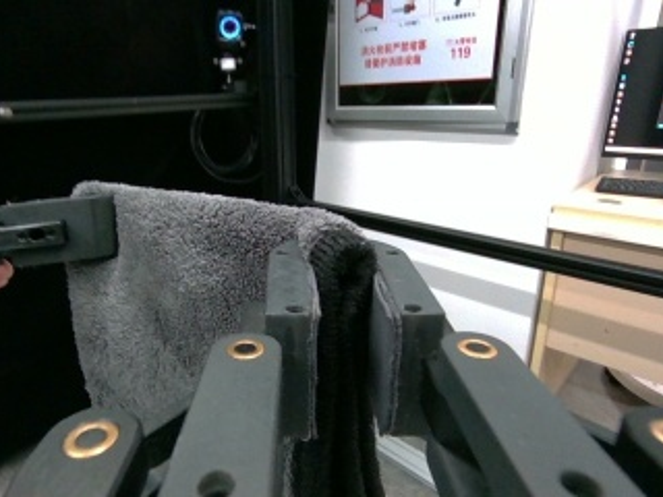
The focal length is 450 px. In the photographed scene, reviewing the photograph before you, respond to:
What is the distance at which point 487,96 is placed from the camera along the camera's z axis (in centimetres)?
118.4

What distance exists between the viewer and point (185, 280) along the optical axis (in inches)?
6.08

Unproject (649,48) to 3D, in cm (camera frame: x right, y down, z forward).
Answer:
(87.8, -55.5, 132.0)

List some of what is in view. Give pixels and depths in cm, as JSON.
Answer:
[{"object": "towel", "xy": [185, 301], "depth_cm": 15.3}]

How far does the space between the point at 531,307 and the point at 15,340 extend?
1381mm

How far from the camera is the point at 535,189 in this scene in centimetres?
119.2

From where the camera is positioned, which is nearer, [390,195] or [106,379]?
[106,379]

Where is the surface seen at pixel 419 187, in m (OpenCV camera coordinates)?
(0.261, -0.184, 1.380)

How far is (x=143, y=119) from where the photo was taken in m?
1.159

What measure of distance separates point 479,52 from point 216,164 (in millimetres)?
781

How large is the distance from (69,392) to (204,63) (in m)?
1.022

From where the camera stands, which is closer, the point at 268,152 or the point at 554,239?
the point at 554,239

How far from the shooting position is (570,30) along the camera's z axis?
115.6 centimetres

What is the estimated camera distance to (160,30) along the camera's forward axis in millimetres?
1110

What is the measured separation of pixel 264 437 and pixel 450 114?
51.20 inches

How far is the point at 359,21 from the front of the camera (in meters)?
1.335

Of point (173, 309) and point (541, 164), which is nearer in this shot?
point (173, 309)

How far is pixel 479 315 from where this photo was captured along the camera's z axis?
1.395 metres
